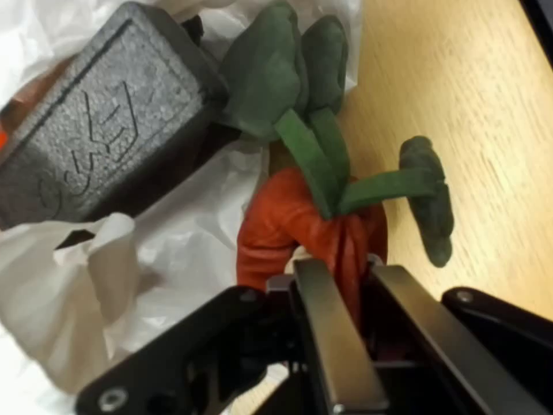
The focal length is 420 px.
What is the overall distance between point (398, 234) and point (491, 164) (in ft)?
0.21

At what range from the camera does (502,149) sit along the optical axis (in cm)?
25.1

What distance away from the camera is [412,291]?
12.7cm

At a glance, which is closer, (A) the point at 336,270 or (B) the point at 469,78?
(A) the point at 336,270

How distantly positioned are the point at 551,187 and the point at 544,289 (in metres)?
0.06

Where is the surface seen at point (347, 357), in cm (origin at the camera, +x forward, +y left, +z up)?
(8.7, -1.4, -3.1)

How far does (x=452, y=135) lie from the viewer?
0.832 ft

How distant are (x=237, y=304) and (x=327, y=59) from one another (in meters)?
0.12

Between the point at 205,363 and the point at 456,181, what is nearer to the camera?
the point at 205,363

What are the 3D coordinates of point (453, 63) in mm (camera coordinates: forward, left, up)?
(250, -101, 83)

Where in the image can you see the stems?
(309, 164)

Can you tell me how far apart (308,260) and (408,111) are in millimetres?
153

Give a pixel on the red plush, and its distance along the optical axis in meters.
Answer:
(303, 231), 0.144 meters

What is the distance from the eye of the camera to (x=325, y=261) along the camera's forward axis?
13.7 cm

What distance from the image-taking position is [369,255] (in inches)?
5.74

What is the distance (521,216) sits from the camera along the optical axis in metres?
0.25

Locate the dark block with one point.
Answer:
(104, 127)

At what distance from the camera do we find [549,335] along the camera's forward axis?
108mm

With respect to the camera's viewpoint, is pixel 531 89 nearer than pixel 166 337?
No

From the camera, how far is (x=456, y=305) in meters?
0.12
